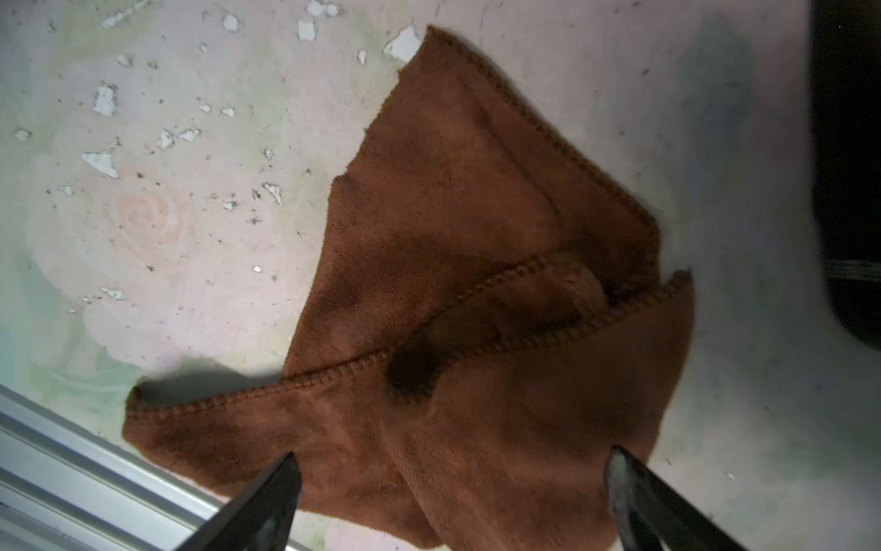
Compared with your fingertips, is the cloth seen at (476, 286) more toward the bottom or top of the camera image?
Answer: top
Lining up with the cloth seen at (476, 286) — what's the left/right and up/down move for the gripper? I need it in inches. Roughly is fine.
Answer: 1 inch to the right, 1 inch up
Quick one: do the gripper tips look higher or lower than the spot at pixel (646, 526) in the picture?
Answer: higher
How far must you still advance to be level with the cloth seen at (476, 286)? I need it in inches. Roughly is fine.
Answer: roughly 2 inches
